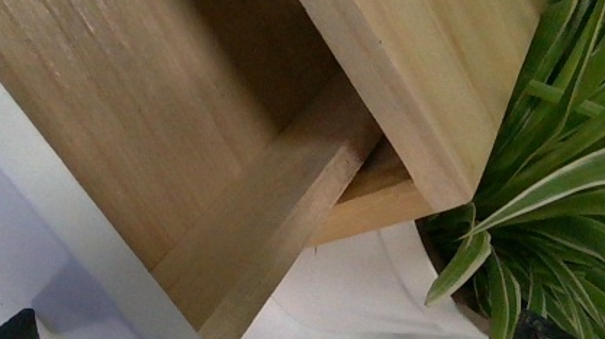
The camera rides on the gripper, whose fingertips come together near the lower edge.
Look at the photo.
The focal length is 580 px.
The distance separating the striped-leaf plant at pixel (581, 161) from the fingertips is 11.9 cm.
